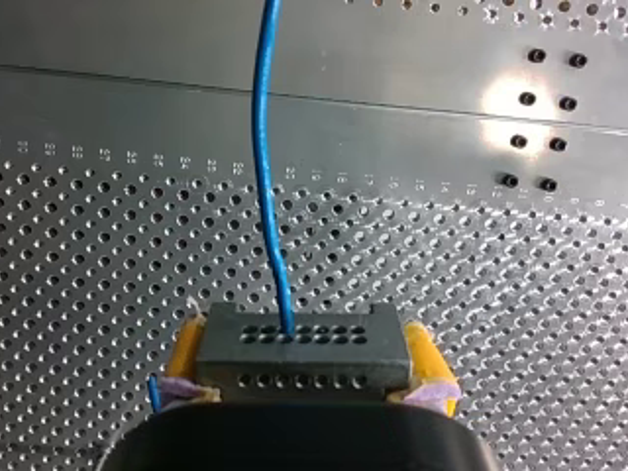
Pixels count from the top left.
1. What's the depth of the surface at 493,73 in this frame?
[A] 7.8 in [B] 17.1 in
B
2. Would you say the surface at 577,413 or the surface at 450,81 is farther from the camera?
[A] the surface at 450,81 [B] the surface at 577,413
B
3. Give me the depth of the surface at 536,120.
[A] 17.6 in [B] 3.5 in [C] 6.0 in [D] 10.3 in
A
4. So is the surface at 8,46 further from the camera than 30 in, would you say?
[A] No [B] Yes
A
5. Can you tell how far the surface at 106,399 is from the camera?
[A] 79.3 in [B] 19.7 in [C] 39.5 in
B
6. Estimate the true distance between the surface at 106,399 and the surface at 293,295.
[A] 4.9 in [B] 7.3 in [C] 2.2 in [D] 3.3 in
B
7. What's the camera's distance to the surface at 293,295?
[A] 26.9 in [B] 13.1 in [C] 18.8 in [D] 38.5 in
C
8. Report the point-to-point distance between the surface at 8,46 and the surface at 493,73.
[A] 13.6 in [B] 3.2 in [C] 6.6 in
A
